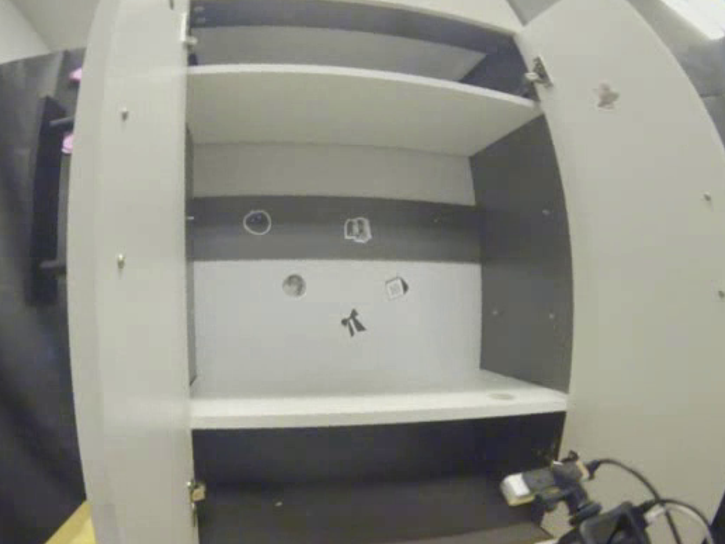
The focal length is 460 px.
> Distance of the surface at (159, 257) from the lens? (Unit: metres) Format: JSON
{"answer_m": 0.299}
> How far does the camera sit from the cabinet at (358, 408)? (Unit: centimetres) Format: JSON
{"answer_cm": 45.7}
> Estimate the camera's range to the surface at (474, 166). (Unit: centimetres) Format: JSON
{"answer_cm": 76.3}
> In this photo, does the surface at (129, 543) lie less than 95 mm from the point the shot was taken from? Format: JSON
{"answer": false}
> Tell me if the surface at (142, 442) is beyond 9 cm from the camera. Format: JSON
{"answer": true}
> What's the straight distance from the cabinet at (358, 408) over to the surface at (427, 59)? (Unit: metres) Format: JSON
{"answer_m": 0.668}
